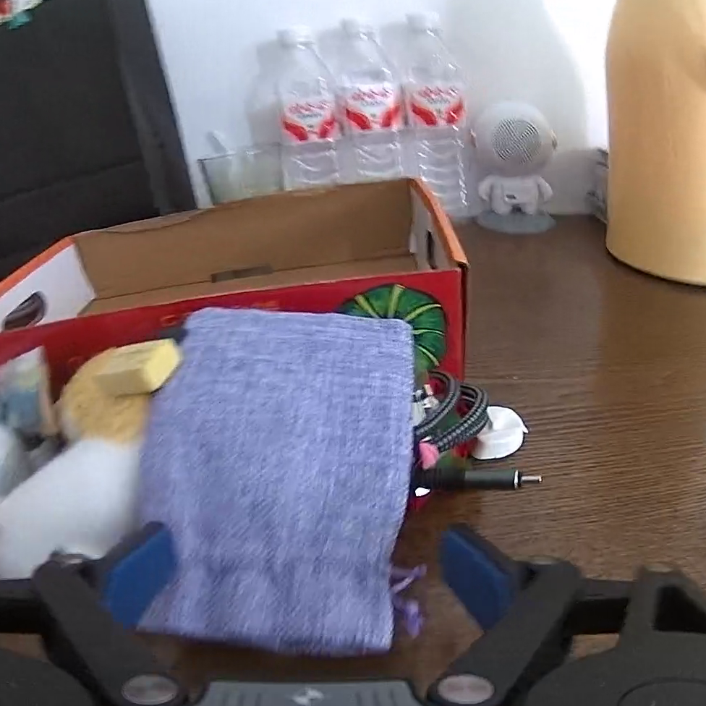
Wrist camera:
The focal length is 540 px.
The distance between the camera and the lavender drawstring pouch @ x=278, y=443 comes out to 0.179 m.
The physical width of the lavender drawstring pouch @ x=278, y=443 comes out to 0.092 m.
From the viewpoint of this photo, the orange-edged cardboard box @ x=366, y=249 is 0.448 m away.
